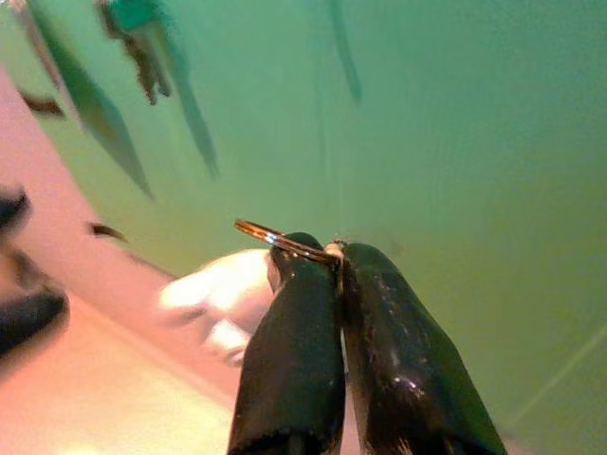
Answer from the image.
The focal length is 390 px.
How much distance lies between the point at x=556, y=168 and the point at x=457, y=157, point to point in centimetres? Just the number.
3.1
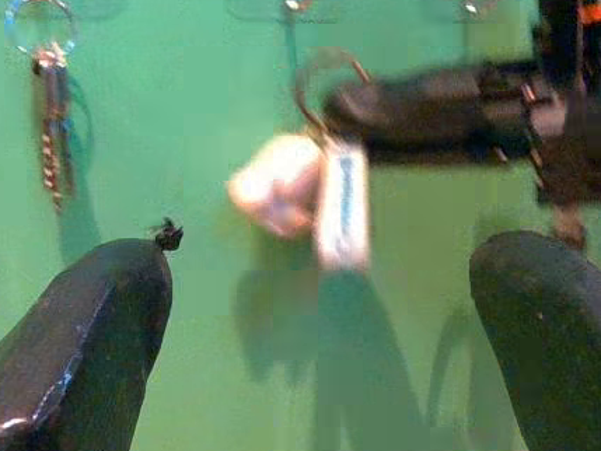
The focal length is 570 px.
How much distance lies between the point at x=136, y=157 and the point at x=73, y=66, point to point in centimetres? Just the number.
3.8
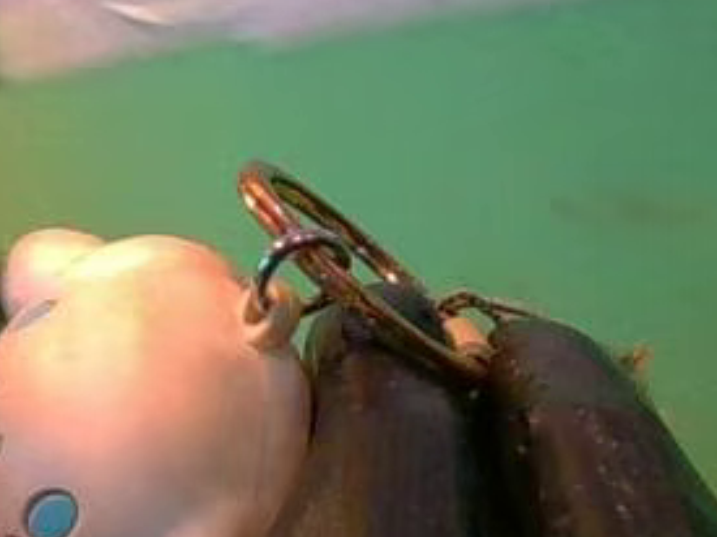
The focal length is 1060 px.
How much distance lies between the keys near x=335, y=280 and the point at x=400, y=379, point to point in centimetres? Just the number.
1.3
